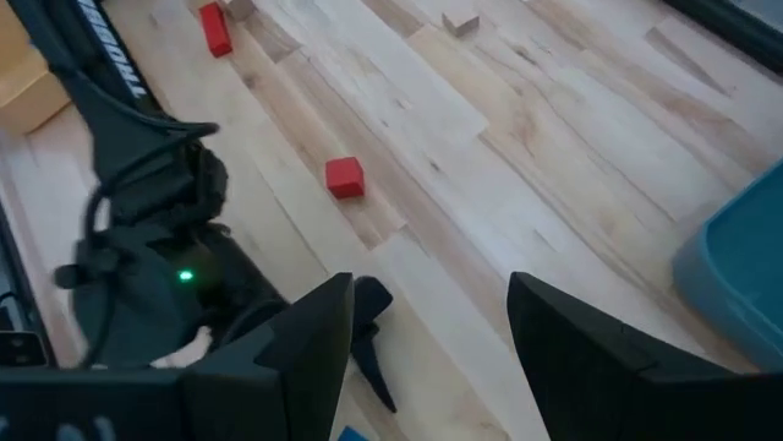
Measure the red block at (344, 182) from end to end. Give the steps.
Real size ≈ 3.8 cm
Opposite edges: (341, 158), (347, 196)
Size in pixels = √((347 - 341)² + (196 - 158)²) = 38 px
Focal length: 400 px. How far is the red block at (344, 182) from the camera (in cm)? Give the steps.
Depth = focal length · real size / size in pixels = 400 · 3.8 / 38 = 40.0 cm
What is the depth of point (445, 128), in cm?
41.1
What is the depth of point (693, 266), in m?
0.28
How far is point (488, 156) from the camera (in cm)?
39.3
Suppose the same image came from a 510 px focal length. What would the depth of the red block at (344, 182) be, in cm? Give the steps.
Depth = focal length · real size / size in pixels = 510 · 3.8 / 38 = 51.0 cm
